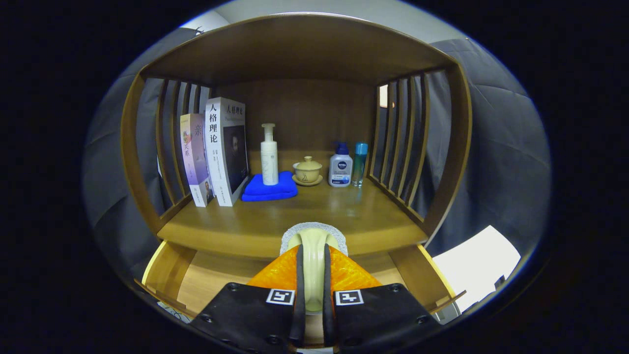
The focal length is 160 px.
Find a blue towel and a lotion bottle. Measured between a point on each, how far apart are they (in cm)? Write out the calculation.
Blue towel: pixel (258, 192), depth ≈ 34.6 cm
Lotion bottle: pixel (267, 145), depth ≈ 36.0 cm
Offset in the image plane ≈ 12.7 cm
Depth offset = 36.0 - 34.6 = 1.4 cm
Total distance = √(offset in the image plane² + depth offset²) = √(12.7² + 1.4²) = 12.8 cm
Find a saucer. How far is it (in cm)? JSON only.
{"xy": [320, 178], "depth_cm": 44.4}
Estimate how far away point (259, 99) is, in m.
0.383
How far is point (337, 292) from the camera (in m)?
0.064
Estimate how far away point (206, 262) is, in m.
0.257
